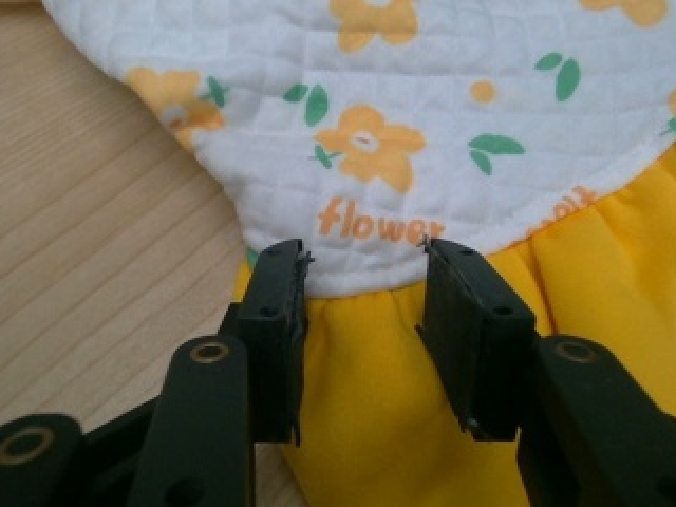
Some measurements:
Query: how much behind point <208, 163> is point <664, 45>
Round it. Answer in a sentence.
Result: The additional distance from the camera to point <664, 45>, beyond point <208, 163>, is 4 cm.
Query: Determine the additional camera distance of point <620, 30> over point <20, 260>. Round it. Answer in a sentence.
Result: The depth of point <620, 30> minus the depth of point <20, 260> comes out to 3 cm.
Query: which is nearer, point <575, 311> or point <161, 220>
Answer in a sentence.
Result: Of the two, point <575, 311> and point <161, 220>, the one nearest the camera is point <575, 311>.
